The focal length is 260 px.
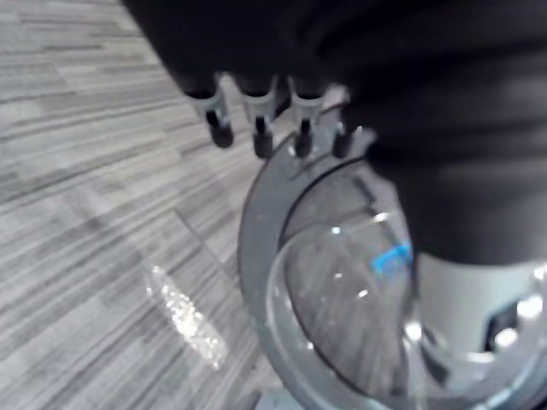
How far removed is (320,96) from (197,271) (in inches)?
23.09

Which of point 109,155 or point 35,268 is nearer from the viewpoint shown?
point 35,268

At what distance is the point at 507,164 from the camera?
0.247 ft

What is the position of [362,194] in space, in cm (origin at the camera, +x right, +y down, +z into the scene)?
(9.3, -2.0, 29.4)

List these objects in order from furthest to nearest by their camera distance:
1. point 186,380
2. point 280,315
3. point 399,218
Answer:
point 186,380 → point 280,315 → point 399,218

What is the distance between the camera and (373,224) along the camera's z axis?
0.966 feet

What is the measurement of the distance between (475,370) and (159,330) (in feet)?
1.682

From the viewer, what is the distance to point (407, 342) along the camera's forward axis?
28.0 centimetres

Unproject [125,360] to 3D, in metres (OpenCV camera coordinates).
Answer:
(-0.273, 0.261, 0.452)

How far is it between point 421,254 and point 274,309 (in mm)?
235

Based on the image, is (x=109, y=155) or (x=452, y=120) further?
(x=109, y=155)

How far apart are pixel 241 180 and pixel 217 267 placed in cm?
31.0

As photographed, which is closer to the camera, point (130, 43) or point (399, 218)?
point (399, 218)

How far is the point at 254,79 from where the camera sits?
8.2 cm

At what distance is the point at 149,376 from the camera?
1.530 feet

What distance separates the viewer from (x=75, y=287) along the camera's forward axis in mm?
443

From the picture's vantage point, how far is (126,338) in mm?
464

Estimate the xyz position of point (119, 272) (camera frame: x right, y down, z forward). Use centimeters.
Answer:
(-31.2, 11.6, 49.8)

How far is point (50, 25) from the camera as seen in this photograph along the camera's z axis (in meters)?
0.592

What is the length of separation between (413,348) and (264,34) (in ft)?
1.059

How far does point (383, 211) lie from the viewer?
0.288 metres

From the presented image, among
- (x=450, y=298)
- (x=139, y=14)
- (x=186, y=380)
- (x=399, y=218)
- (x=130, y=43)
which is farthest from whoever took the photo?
(x=130, y=43)

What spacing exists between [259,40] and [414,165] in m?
0.056
